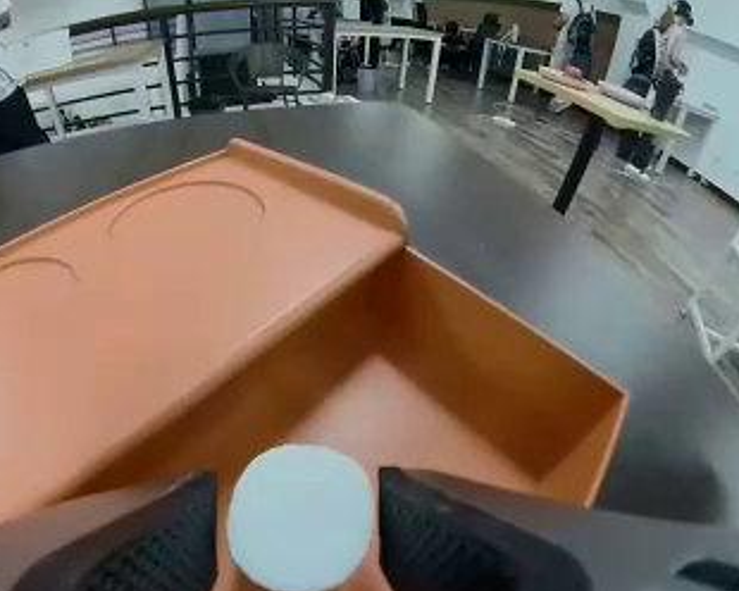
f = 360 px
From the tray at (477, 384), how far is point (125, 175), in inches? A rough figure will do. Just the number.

16

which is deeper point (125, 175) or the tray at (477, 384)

point (125, 175)

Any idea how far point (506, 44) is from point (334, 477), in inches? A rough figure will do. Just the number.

217

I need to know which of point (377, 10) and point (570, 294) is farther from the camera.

point (377, 10)

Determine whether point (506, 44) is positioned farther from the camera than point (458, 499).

Yes

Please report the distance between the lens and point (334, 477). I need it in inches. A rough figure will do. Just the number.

3

